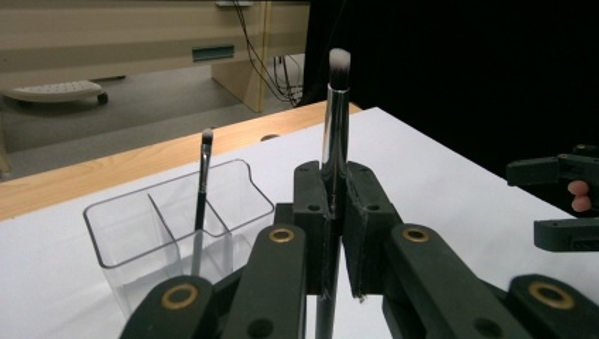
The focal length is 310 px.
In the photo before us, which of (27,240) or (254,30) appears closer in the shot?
(27,240)

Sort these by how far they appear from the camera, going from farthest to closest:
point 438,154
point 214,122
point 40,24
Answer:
point 214,122 → point 40,24 → point 438,154

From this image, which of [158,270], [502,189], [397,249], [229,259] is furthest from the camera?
[502,189]

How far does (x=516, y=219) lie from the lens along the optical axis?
16.57 inches

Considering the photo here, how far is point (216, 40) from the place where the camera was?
1.44m

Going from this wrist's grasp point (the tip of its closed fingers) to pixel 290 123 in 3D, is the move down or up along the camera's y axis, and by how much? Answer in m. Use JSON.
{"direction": "up", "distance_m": 0.093}

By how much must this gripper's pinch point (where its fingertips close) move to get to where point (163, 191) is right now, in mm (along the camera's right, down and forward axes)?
(-120, 12, 133)

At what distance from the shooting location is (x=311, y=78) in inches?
61.80

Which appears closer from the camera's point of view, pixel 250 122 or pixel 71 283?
pixel 71 283

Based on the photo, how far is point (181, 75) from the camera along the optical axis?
2.09m

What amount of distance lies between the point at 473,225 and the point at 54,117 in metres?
1.85

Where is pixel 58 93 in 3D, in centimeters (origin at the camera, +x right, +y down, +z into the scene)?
(-117.0, -36.4, 147.7)

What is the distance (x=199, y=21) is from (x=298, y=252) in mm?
1503

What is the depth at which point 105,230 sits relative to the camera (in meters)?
0.22

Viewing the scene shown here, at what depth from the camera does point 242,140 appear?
1.701 ft

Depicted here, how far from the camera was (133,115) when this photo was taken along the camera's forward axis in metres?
1.62

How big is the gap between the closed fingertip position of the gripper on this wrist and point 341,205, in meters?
0.02

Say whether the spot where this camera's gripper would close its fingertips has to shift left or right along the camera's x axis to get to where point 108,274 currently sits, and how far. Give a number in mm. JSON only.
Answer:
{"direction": "left", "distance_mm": 126}

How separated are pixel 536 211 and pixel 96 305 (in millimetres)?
551

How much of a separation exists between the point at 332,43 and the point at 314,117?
3.201 feet

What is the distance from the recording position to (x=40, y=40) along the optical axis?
3.422ft

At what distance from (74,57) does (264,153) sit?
3.613ft

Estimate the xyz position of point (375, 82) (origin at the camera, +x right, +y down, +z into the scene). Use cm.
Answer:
(36.7, -41.5, 147.2)

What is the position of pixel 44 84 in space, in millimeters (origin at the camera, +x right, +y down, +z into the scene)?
(-941, -313, 1122)

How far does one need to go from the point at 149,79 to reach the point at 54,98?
1.930 feet

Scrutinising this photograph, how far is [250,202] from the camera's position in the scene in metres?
0.28

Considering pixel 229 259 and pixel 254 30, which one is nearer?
pixel 229 259
